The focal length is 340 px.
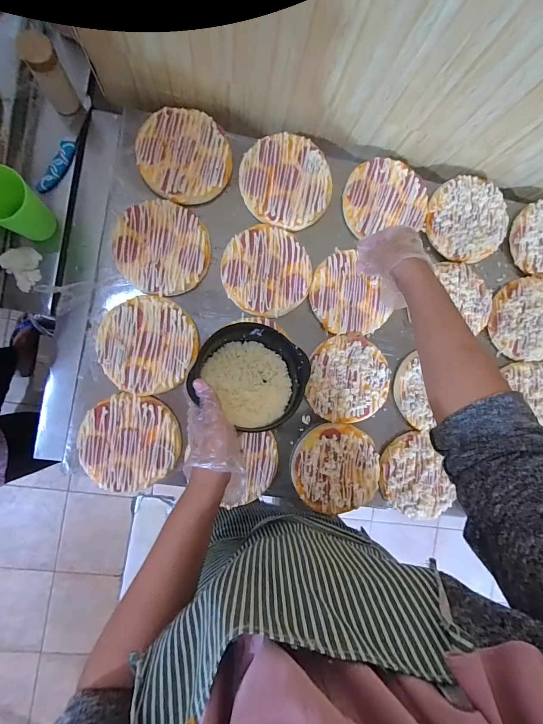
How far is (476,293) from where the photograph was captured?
594 millimetres

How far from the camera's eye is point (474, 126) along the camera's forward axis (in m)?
0.519

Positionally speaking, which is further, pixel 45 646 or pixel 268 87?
pixel 45 646

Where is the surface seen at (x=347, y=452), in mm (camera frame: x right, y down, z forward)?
(129, 154, 575)

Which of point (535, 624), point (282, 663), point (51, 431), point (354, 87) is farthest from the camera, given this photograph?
point (51, 431)

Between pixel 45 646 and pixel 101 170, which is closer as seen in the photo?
pixel 101 170

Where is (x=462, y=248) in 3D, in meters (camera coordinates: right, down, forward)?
(0.341, -0.203, 0.600)

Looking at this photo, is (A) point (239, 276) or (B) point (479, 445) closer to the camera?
(B) point (479, 445)

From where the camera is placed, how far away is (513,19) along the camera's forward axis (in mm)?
365

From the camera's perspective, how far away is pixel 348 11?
38.3 centimetres

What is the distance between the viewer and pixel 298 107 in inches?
21.07

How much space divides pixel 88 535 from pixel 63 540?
0.283ft

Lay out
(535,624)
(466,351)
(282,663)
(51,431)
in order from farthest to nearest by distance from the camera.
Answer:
(51,431) → (466,351) → (535,624) → (282,663)

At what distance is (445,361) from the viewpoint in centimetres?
38.0

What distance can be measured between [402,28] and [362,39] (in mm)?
47

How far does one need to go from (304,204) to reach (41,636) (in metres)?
1.695

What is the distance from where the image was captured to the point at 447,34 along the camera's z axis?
1.284 ft

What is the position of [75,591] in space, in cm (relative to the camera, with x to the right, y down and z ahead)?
(-75.7, 88.9, 129.8)

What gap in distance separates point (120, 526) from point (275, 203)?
52.17 inches

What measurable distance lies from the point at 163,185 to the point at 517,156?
1.942 feet

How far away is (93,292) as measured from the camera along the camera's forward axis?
1.779 feet

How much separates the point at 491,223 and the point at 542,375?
0.959 ft

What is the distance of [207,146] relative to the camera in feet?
1.783
